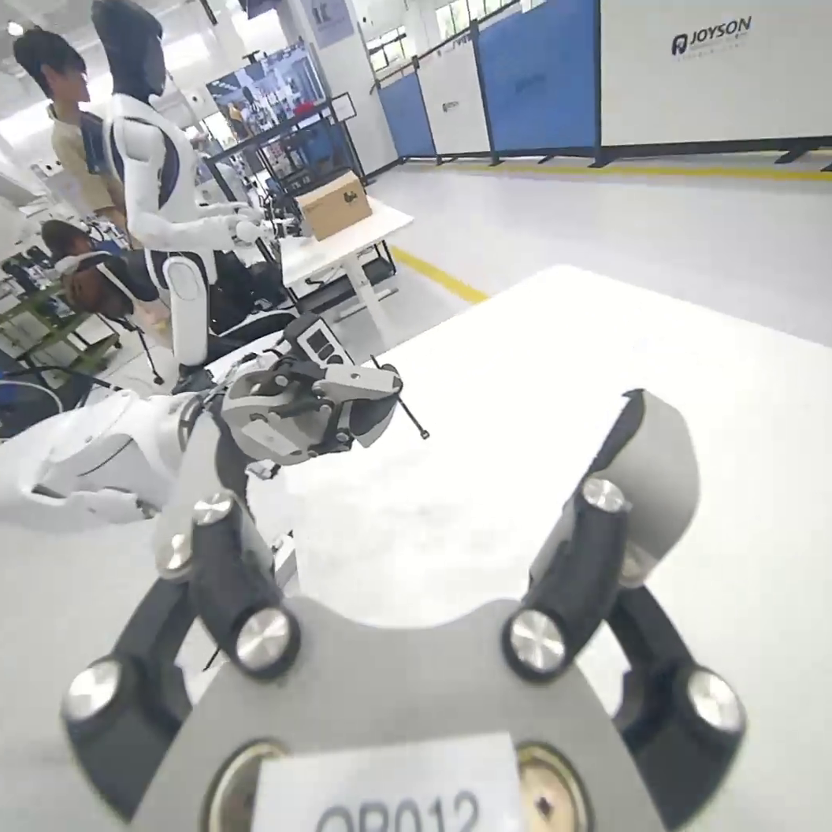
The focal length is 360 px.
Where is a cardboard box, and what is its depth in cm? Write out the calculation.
Position in the image: (339, 203)
Opposite edges: (324, 184), (345, 227)
Size in the image = √((345 − 324)² + (227 − 184)²) = 48 px
Real size ≈ 19.9 cm
Depth = focal length × real size ÷ size in the image = 360 × 19.9 ÷ 48 = 149.2 cm
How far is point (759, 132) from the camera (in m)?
1.739
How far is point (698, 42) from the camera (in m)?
1.737
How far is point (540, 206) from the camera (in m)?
2.372
